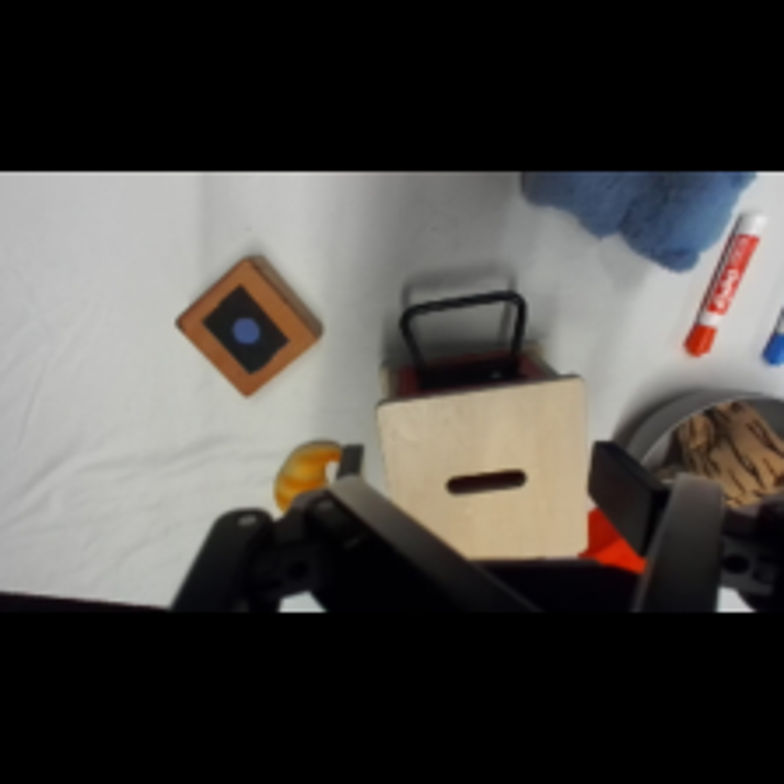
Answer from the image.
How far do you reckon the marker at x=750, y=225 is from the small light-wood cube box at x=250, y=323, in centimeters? 43.7 cm
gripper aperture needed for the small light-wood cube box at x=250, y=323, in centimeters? 9.4 cm
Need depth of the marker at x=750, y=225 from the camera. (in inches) 14.3 in
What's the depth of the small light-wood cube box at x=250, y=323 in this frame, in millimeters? 366 mm
